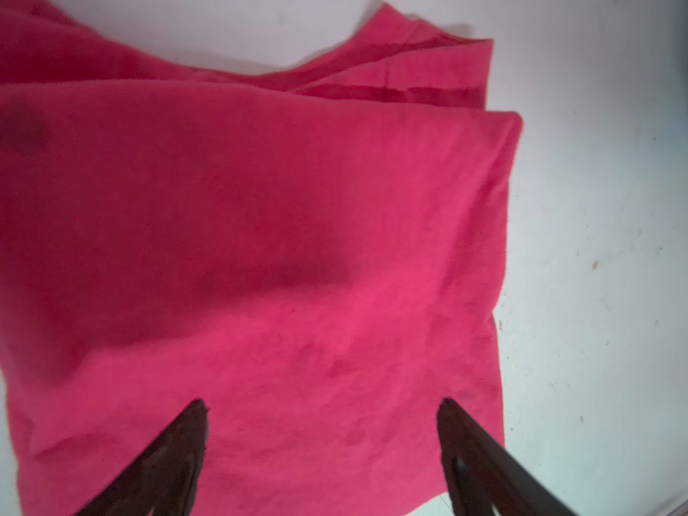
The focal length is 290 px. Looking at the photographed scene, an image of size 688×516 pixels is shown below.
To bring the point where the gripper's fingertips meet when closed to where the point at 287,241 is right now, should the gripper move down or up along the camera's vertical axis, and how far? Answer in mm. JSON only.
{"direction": "up", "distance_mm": 57}

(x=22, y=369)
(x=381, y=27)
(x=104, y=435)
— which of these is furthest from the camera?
(x=381, y=27)

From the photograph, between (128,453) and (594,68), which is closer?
(128,453)

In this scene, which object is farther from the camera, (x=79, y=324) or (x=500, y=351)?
(x=500, y=351)

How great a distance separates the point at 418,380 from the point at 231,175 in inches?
5.84

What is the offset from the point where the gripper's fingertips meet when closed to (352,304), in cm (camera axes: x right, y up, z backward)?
(1.2, 2.8, -4.8)

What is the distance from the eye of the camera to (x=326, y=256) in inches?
5.35

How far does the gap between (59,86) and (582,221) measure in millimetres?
329

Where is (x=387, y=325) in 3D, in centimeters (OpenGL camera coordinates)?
(2.2, -3.4, -15.9)

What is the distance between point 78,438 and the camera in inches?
4.77

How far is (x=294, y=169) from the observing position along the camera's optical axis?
0.425 feet

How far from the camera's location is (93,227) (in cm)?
10.7

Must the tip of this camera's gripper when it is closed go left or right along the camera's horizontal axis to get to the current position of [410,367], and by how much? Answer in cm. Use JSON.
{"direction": "right", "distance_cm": 4.6}

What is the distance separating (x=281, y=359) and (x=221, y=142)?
98 millimetres

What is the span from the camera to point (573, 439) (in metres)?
0.286

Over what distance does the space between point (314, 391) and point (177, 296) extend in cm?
8.0

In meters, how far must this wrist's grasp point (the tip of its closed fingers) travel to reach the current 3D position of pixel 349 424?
0.076

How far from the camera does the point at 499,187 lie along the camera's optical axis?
0.559 ft

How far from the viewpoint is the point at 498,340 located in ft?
0.731

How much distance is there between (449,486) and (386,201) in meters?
0.104

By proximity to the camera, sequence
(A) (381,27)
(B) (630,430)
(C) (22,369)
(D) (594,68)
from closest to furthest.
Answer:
(C) (22,369) → (A) (381,27) → (D) (594,68) → (B) (630,430)

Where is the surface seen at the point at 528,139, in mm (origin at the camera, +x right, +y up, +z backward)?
(124, 76, -207)

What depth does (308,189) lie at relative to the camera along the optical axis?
0.132 metres

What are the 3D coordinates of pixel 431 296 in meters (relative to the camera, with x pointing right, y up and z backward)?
(0.049, -0.020, -0.169)

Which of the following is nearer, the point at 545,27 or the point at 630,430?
the point at 545,27

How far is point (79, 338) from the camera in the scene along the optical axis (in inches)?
4.28

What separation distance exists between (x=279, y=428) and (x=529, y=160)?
0.226m
